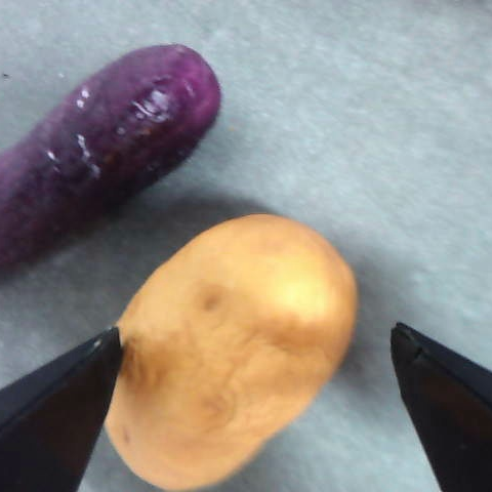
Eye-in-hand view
hand lined up w/ the dark purple eggplant to within 3 cm?
Answer: no
Give the along-axis distance from the fingertip plane to the dark purple eggplant. Round it.
Answer: approximately 5 cm
Depth of the orange-brown potato from the viewer? Round it.
Answer: approximately 13 cm
